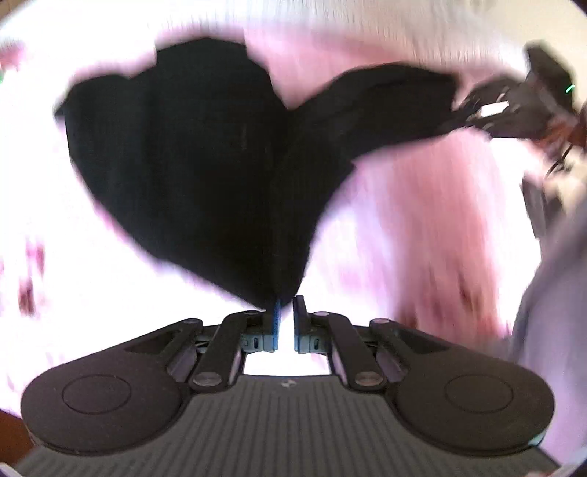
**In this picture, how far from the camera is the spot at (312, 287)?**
Approximately 312 mm

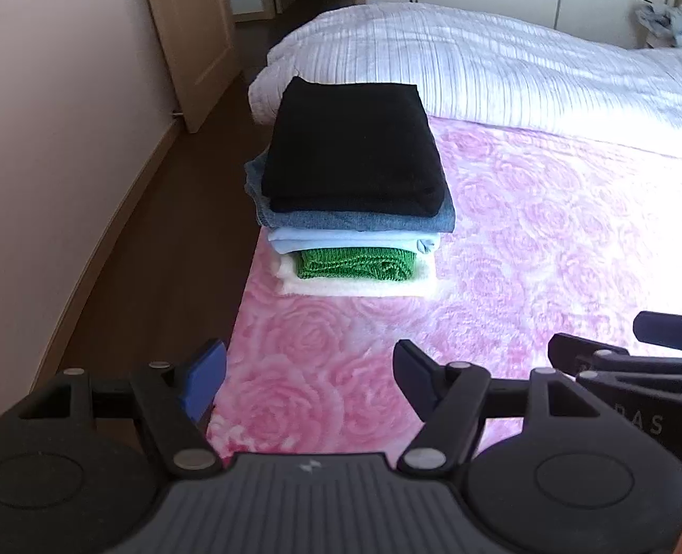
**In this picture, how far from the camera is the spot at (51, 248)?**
Approximately 1016 mm

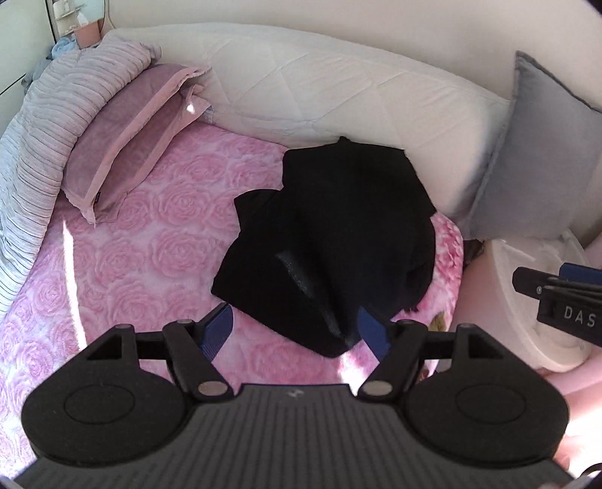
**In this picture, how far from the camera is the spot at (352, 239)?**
Approximately 448 mm

